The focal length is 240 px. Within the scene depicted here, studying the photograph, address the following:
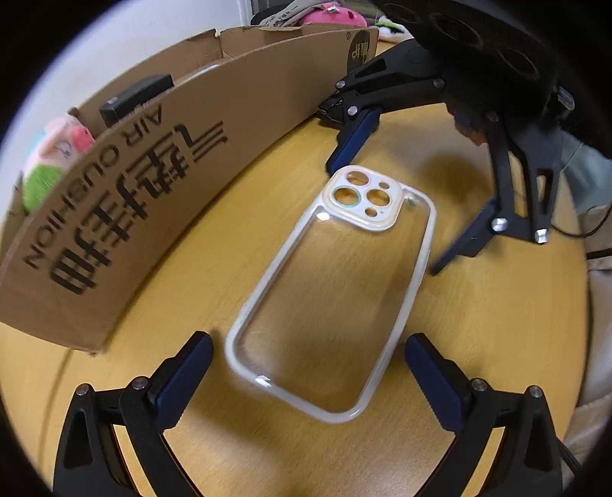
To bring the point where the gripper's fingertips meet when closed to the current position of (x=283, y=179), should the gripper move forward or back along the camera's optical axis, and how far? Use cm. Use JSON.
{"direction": "forward", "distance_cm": 3.6}

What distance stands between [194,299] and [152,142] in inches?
3.66

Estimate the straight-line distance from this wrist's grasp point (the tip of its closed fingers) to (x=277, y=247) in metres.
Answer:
0.05

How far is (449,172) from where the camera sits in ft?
0.56

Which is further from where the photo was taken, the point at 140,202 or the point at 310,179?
the point at 310,179

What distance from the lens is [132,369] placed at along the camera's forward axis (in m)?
0.11

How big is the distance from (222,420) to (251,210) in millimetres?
133

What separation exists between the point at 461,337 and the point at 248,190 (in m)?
0.17

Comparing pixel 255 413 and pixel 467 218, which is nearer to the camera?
pixel 255 413

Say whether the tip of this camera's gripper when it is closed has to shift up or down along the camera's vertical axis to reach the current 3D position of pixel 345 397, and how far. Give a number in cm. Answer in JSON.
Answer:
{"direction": "down", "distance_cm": 3.4}

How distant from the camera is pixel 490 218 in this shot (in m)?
0.09

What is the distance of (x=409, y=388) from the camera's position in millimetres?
106

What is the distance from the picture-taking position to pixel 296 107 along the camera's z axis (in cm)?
16.3

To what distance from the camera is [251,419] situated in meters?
0.10

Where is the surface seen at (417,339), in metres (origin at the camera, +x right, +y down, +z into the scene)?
(0.052, 0.036, 0.098)

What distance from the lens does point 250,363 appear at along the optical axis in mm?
116

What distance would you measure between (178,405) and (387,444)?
105 millimetres

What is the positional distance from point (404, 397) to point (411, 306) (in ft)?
0.17

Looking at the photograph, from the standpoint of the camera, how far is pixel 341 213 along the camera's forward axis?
0.464ft

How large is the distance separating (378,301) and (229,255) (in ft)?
0.31

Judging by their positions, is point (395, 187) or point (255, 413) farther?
point (395, 187)

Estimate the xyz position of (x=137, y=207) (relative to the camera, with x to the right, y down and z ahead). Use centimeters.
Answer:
(-9.1, -3.1, 10.0)

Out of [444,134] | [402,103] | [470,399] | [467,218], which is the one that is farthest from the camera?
[444,134]

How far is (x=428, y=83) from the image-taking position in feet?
0.32

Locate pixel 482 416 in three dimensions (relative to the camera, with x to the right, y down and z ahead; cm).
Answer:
(5.5, 4.8, 4.6)

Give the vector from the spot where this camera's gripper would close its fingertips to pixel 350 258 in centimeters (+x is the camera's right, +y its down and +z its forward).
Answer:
(2.6, -3.8, 0.8)

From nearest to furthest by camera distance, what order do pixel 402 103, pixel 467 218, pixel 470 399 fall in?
1. pixel 470 399
2. pixel 402 103
3. pixel 467 218
